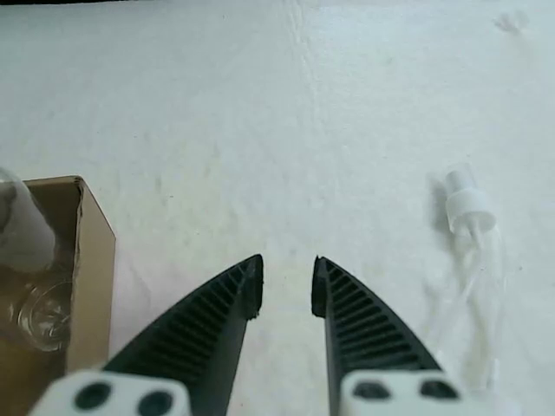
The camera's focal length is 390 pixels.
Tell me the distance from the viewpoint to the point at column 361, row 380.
Measured from the camera, the point at column 361, row 380 is 7.5 cm away.
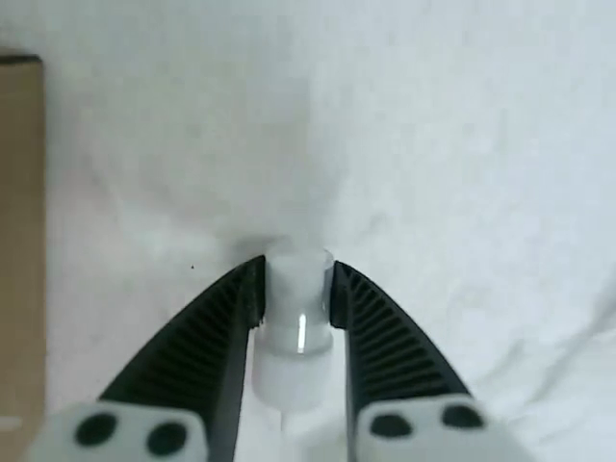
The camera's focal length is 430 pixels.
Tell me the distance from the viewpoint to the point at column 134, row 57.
Measured from the camera, the point at column 134, row 57 is 13.0 cm away.
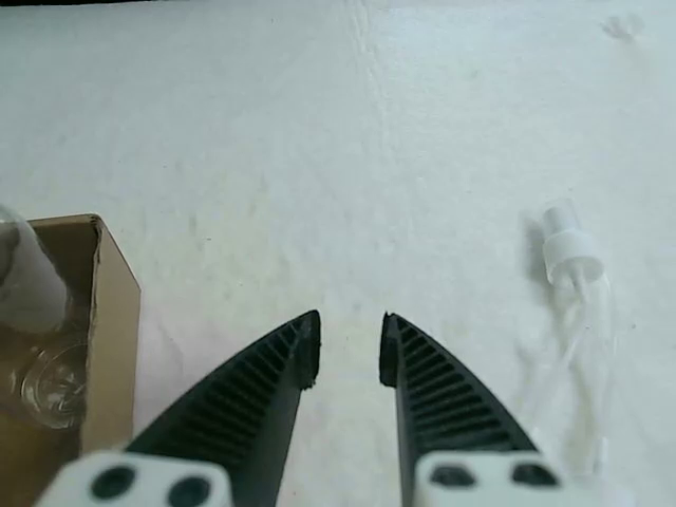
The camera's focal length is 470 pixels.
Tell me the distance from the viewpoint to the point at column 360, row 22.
Measured from the camera, the point at column 360, row 22 is 34.8 cm away.
